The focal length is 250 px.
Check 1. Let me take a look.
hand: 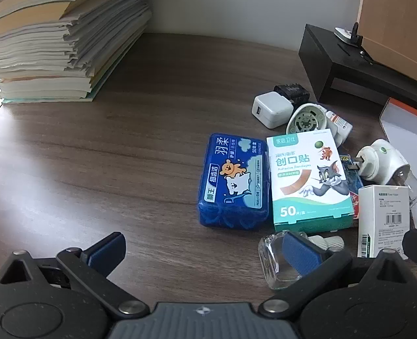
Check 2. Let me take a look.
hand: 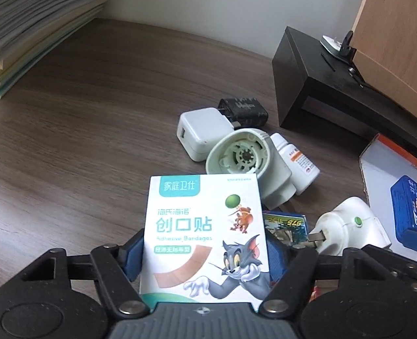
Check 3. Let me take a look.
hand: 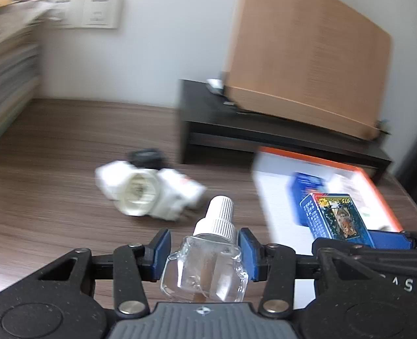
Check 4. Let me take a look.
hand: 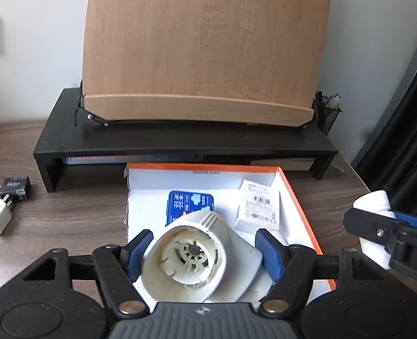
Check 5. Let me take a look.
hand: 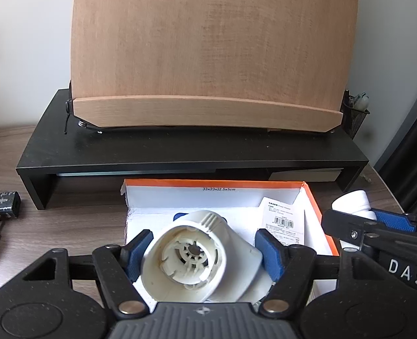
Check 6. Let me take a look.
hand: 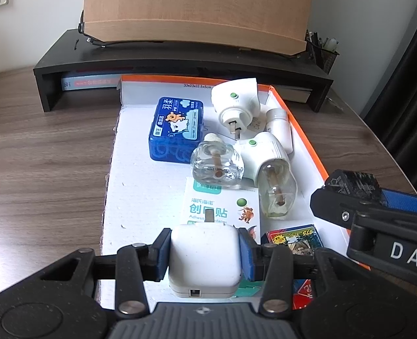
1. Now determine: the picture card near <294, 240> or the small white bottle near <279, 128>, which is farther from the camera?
Probably the small white bottle.
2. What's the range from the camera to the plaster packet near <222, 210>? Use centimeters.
About 20.5 cm.
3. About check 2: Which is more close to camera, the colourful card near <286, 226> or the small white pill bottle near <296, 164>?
The colourful card, by the look of it.
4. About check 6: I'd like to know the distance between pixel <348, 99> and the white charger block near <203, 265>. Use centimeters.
I get 82.6 cm.
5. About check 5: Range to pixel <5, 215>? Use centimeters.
Estimated at 22.9 cm.
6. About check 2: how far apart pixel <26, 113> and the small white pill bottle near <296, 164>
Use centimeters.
Approximately 27.9 cm.
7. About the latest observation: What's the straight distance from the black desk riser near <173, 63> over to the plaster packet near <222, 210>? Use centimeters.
The distance is about 22.0 cm.
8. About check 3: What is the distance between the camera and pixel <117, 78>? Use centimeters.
48.5 cm from the camera.
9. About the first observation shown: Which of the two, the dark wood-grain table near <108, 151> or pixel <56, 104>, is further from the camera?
It would be pixel <56, 104>.
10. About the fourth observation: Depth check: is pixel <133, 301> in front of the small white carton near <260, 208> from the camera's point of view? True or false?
true
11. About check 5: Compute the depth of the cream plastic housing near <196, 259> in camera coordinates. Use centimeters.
Somewhere near 11.7 cm.
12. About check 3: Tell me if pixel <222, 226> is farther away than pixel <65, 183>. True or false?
false
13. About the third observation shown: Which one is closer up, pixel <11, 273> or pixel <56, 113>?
Closer: pixel <11, 273>
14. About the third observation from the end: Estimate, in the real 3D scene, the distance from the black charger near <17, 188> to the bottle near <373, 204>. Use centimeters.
Straight line: 40.7 cm.
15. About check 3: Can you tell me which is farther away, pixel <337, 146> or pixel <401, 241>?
Pixel <337, 146> is more distant.
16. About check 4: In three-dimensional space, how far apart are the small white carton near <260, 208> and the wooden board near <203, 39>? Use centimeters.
roughly 25.0 cm
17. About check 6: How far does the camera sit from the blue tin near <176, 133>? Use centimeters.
Its depth is about 26.1 cm.
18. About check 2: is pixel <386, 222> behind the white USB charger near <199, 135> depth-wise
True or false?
true
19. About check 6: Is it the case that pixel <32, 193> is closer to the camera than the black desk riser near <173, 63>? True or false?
true
